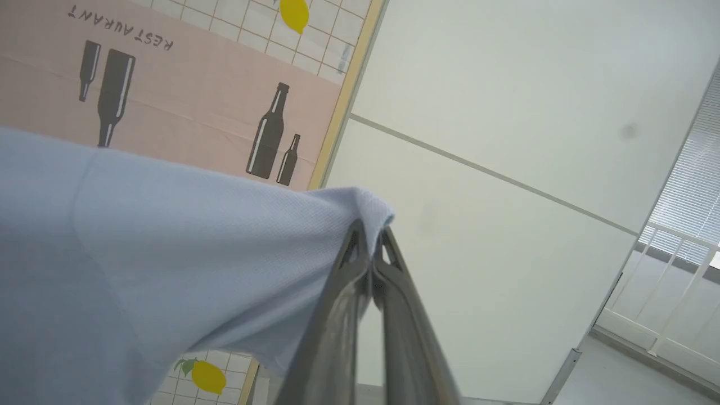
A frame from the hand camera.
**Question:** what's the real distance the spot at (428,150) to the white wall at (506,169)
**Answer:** 26.5 centimetres.

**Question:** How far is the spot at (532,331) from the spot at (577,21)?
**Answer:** 104.6 centimetres.

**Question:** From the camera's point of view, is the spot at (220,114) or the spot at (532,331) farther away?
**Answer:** The spot at (532,331).

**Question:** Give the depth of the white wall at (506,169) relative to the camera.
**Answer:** 83.8 centimetres.

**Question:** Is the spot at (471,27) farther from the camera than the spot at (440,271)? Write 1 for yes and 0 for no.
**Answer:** 0

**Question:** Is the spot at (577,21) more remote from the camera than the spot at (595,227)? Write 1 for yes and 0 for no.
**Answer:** 0

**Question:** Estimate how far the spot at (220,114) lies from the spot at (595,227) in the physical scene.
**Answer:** 122.4 centimetres.

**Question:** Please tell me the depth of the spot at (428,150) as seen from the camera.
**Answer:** 78.0 centimetres.

